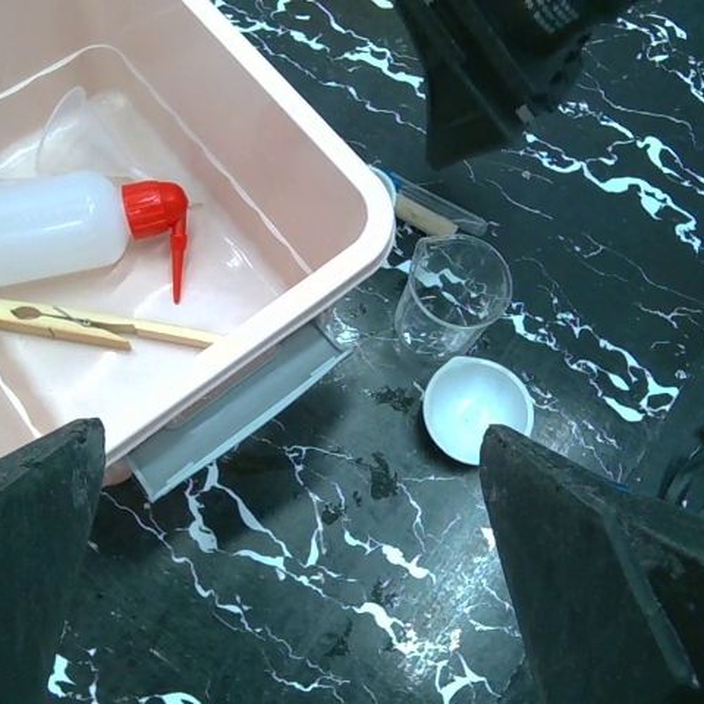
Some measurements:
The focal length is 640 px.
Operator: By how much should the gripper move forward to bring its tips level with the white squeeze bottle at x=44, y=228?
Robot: 22 cm
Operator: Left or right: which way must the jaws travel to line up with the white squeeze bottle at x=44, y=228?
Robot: left
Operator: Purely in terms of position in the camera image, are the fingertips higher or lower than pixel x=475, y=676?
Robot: higher
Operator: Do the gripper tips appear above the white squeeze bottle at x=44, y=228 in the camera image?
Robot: no
